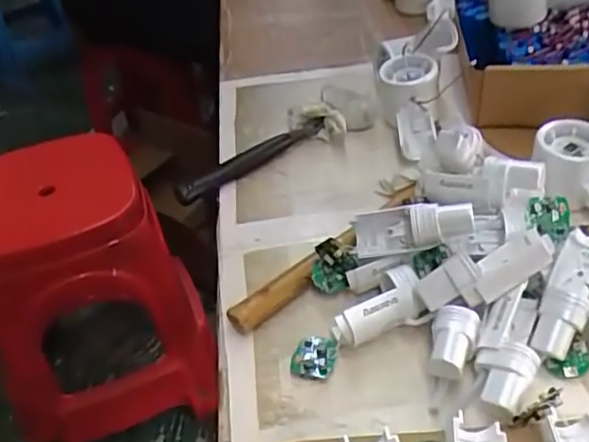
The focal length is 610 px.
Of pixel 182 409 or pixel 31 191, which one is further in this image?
pixel 182 409

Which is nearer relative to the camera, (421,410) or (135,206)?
(421,410)

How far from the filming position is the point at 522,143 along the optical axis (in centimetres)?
63.0

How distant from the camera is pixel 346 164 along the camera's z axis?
59.7 centimetres

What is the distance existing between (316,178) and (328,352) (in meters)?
0.200

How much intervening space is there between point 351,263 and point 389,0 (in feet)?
1.814

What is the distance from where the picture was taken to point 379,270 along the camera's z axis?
452mm

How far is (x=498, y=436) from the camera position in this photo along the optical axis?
346mm

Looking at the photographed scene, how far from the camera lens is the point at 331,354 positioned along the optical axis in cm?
42.6

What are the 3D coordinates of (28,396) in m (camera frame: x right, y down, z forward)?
(-0.563, 0.373, 1.326)

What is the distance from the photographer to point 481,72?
0.576m

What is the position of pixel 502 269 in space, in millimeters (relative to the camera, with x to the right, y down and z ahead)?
(139, 33, 406)

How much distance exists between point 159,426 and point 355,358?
85.8cm

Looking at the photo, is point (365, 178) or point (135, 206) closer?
point (365, 178)

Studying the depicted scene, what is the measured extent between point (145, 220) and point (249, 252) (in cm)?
50.0

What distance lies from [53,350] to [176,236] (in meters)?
0.332

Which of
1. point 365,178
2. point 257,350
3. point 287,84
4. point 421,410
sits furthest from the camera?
point 287,84

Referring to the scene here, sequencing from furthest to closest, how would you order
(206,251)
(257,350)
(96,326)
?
1. (96,326)
2. (206,251)
3. (257,350)

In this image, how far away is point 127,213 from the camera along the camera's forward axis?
37.08 inches

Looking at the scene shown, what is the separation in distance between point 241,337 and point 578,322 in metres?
0.232

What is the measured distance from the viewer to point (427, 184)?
1.636ft

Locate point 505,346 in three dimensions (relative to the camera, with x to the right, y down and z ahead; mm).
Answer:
(134, 80, 384)

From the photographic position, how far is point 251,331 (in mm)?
453
